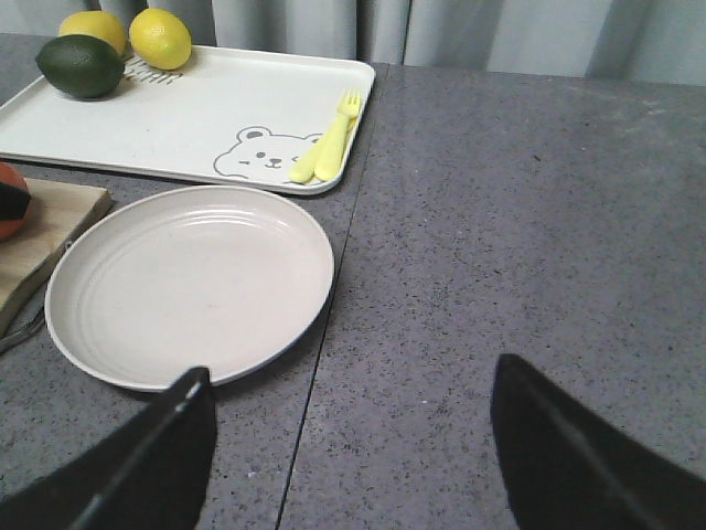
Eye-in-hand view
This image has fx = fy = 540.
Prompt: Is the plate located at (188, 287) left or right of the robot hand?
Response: left

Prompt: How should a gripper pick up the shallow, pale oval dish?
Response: It should grasp the dish gently by its rim and keep it level while lifting.

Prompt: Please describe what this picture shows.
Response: The picture shows a speckled dark grey surface holding a pale oval plate, a white rectangular tray with yellow utensils and fruit-like items, and part of a wooden board, with two dark gripper fingers in the foreground.

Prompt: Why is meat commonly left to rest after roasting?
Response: Resting allows the juices to redistribute, so that the meat remains moist when carved.

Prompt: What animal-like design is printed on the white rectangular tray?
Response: The tray bears a simple line drawing of a bear's face.

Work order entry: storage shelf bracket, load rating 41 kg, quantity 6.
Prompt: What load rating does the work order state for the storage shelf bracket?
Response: The stated load rating is 41 kg.

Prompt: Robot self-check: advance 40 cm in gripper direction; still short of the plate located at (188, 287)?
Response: no

